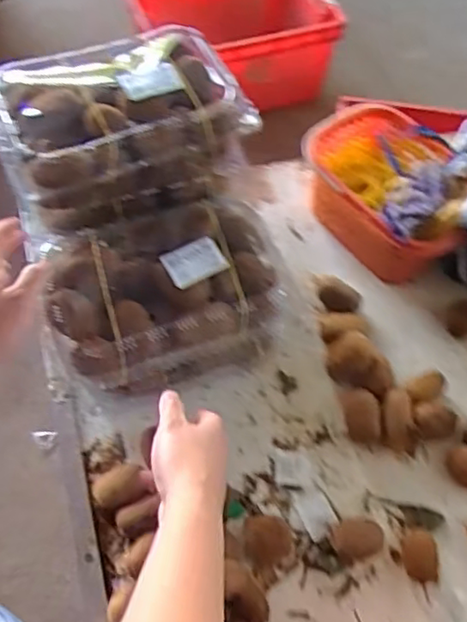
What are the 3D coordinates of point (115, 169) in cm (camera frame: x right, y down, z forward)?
(-12.9, -15.5, 69.6)

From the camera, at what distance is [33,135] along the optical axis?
701mm

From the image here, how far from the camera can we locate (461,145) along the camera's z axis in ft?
3.00

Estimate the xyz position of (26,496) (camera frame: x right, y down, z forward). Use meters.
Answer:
(-0.515, 0.462, 1.592)

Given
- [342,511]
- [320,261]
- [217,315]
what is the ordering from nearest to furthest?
[217,315]
[342,511]
[320,261]

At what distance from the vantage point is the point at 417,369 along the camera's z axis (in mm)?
849

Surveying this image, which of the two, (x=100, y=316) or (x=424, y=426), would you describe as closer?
(x=100, y=316)

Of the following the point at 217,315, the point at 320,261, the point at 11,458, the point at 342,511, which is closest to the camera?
the point at 217,315

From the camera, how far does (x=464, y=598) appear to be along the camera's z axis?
2.328 ft

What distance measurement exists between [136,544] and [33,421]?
107.3cm

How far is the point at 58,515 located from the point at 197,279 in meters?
1.13

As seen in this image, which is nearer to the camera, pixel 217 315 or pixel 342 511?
pixel 217 315

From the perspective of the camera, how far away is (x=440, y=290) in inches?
35.86

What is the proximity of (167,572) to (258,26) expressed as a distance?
2.52 meters

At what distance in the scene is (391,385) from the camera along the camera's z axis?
0.79m

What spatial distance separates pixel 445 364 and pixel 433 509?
19.8 cm

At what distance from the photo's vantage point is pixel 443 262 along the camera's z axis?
92.5cm

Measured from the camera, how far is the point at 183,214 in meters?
0.74

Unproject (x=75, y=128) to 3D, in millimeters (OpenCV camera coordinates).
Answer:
(-172, -199, 694)

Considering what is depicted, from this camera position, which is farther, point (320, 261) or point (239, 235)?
point (320, 261)

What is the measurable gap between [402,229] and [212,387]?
0.31 m

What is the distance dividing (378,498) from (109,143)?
1.653ft

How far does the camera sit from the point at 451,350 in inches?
33.35
